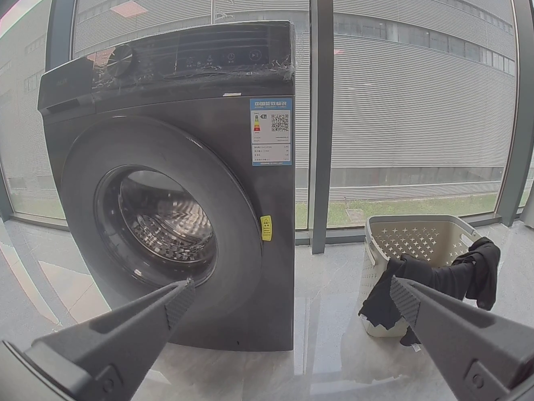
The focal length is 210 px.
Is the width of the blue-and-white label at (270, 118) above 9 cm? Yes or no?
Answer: No.
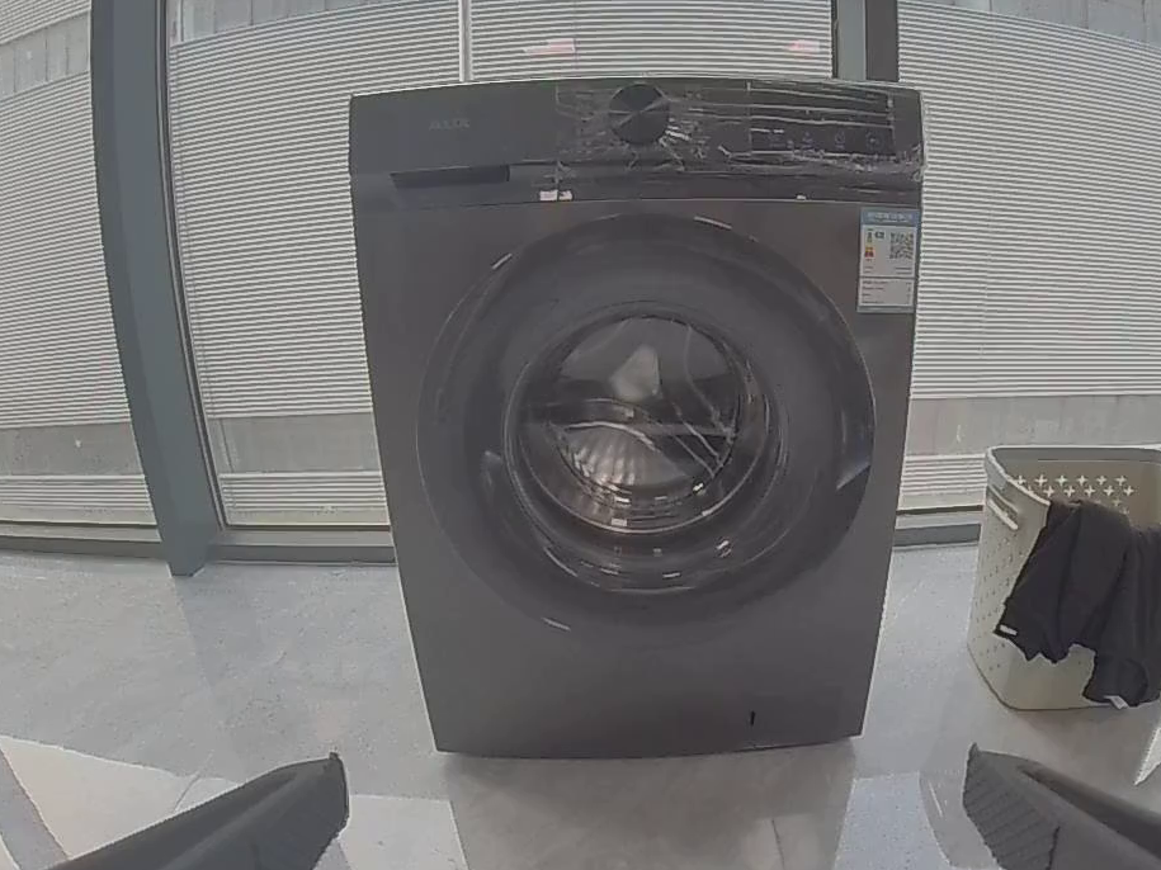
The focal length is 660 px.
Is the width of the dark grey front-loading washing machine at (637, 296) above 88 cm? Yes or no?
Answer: No.
